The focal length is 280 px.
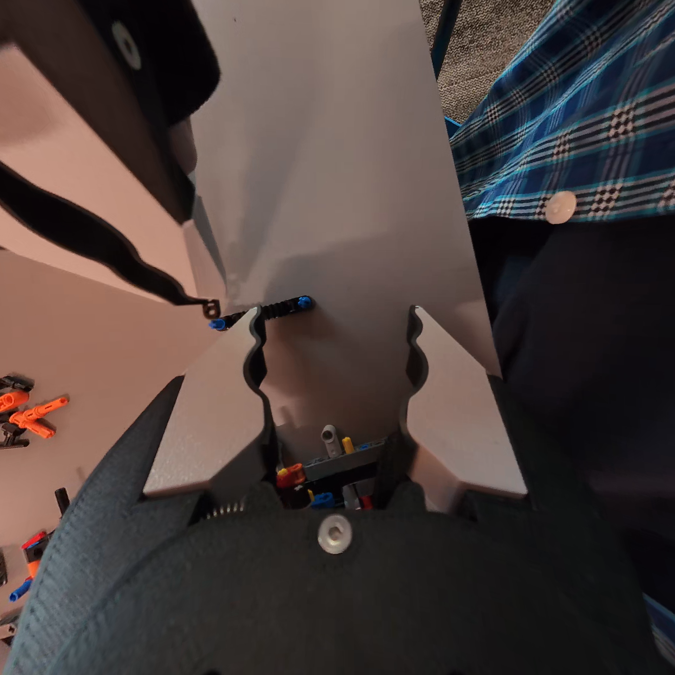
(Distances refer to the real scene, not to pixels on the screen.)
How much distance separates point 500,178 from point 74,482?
304 millimetres

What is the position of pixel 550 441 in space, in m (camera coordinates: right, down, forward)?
(0.052, 0.025, 0.069)

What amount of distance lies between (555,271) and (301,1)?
18.4 cm

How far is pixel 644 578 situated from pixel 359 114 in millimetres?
241

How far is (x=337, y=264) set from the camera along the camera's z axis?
0.154 metres

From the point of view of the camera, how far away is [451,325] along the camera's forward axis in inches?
5.93

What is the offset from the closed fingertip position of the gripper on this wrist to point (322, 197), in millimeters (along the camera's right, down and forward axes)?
(-8, -60, 0)

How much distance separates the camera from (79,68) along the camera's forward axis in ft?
0.157

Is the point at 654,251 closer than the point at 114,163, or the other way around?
the point at 114,163

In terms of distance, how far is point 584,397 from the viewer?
4.46 inches

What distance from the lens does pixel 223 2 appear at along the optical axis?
0.150 m

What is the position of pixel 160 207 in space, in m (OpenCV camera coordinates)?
(-0.047, -0.035, 0.076)

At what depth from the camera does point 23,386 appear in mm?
171

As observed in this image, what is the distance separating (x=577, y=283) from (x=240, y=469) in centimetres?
13.2

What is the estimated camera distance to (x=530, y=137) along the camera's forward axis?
142 millimetres

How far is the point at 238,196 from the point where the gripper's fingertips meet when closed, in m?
0.083

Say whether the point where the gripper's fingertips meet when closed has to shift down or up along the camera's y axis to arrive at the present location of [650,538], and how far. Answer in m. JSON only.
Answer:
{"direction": "down", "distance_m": 0.090}

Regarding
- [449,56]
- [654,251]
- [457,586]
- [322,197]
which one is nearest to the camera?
[457,586]

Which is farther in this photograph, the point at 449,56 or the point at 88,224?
the point at 449,56

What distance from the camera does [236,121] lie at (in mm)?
153

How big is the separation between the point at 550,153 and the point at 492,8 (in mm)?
1168

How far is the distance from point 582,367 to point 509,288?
4.7cm

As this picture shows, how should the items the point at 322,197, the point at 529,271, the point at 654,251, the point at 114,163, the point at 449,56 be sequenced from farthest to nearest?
the point at 449,56
the point at 322,197
the point at 529,271
the point at 654,251
the point at 114,163

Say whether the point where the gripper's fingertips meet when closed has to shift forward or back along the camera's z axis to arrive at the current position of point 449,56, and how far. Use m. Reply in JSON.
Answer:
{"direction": "forward", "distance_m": 0.664}

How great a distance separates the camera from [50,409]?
16.9cm

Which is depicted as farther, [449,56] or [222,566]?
[449,56]

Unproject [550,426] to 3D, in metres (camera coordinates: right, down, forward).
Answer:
(0.097, 0.040, 0.128)
